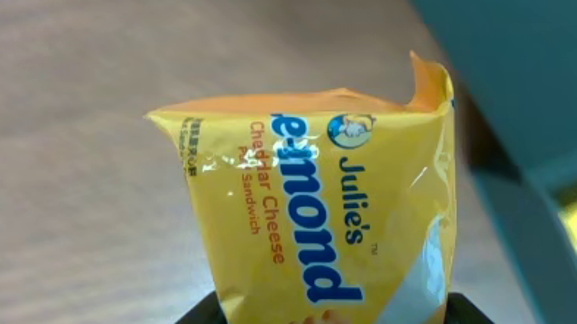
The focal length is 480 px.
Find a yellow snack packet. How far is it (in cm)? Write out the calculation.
Location: (319, 169)
Edge pixels: (214, 275), (455, 225)
Apparent size = sqrt((455 - 214)**2 + (275 - 225)**2) = 246 px
True size ~ 4.3 cm
Depth = focal length * true size / apparent size = 480 * 4.3 / 246 = 8.4 cm
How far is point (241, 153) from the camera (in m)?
0.078
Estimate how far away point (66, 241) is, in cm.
24.3
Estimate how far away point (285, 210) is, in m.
0.079
